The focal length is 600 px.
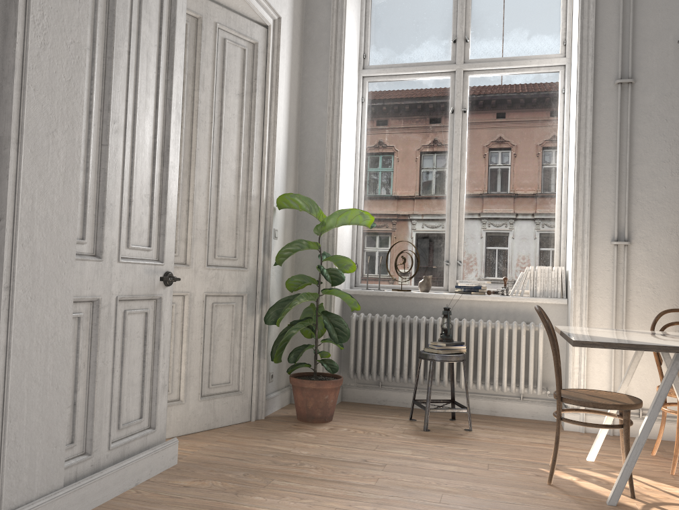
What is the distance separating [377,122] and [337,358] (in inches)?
82.5

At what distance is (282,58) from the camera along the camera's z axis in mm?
4556

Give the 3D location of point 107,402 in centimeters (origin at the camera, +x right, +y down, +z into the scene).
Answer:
(-105, 67, 268)

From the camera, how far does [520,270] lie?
16.1 feet

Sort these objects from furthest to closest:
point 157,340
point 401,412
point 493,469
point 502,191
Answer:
point 502,191
point 401,412
point 493,469
point 157,340

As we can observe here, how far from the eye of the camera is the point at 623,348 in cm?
268

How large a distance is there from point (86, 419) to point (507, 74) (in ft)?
13.6

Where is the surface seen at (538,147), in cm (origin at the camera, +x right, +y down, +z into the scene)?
(165, -89, 493)

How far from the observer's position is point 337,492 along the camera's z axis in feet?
9.30

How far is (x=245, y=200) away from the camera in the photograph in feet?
13.7

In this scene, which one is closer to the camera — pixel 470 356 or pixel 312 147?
pixel 470 356

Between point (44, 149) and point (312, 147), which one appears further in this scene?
point (312, 147)

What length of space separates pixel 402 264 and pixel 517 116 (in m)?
1.57

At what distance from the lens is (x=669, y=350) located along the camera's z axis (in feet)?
8.64

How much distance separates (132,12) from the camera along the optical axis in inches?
110

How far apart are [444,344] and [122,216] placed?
2430 mm

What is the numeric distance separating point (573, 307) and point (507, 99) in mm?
1844

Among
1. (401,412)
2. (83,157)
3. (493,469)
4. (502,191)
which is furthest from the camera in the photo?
(502,191)

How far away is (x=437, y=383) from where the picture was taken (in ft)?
15.3

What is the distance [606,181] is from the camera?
14.1 feet

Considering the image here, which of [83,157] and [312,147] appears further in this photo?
[312,147]

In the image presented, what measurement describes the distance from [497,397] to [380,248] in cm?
157

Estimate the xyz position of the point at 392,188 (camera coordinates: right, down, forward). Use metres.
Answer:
(0.47, -0.58, 5.25)
